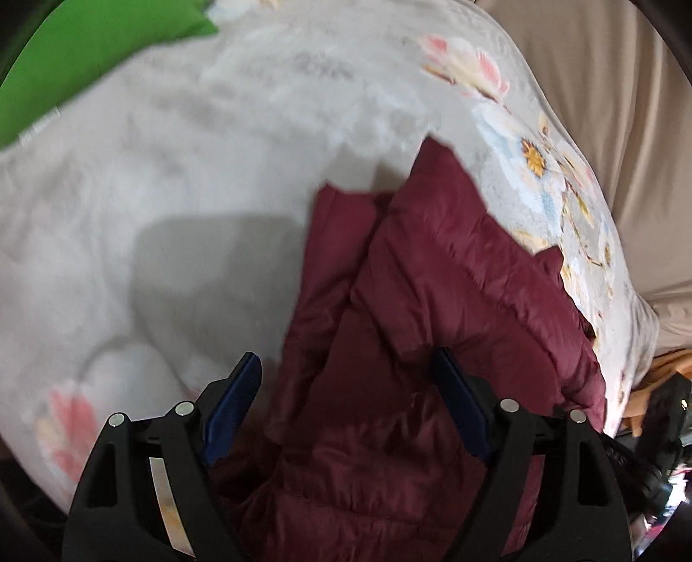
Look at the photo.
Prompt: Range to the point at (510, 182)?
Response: About 27.2 cm from the camera.

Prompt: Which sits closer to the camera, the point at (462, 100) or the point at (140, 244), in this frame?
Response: The point at (140, 244), I think.

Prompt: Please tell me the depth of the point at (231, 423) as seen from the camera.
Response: Somewhere near 7.6 cm.

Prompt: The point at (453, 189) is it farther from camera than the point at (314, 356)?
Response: Yes.

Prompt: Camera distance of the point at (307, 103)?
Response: About 17.1 cm.

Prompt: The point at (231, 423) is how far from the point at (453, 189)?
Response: It's about 16.0 cm.

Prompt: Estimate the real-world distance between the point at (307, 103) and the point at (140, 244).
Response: Looks like 15.5 cm.

